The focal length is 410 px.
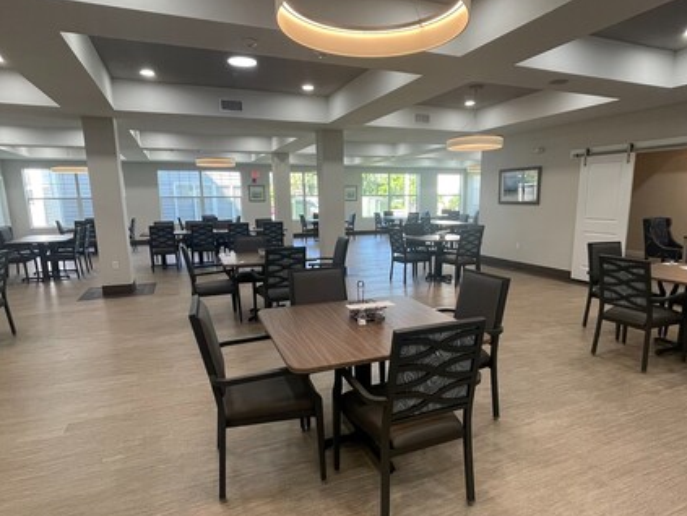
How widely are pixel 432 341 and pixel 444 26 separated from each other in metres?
1.55

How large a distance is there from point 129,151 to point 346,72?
8.01m

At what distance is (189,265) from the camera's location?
199 inches

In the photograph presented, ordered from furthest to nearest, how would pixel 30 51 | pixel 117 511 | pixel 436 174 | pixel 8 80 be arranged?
1. pixel 436 174
2. pixel 8 80
3. pixel 30 51
4. pixel 117 511

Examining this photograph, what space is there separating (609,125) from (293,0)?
5532 mm

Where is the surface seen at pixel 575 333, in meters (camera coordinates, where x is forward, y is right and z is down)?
(4.32, 2.54, 0.83)

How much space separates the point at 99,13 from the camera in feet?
9.38

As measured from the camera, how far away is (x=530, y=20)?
2811mm

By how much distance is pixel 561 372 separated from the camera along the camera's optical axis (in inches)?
133

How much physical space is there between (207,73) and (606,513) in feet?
19.2

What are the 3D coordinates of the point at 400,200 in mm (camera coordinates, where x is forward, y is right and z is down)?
(16271, 2320, -2219)

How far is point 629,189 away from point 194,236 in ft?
25.2

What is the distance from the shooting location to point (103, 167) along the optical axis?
6.37 m

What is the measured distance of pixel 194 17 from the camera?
2900mm

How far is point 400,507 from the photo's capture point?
1969 millimetres

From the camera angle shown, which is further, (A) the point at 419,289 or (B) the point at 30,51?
(A) the point at 419,289

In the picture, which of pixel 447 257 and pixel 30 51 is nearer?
pixel 30 51

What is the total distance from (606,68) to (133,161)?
1273 cm

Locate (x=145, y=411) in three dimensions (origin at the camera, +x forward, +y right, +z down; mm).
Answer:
(3000, -1389, 1099)

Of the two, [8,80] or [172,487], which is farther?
[8,80]

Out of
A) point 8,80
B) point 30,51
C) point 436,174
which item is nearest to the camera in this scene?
point 30,51

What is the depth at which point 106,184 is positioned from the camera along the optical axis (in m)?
6.39

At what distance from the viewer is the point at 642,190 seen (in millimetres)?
8972
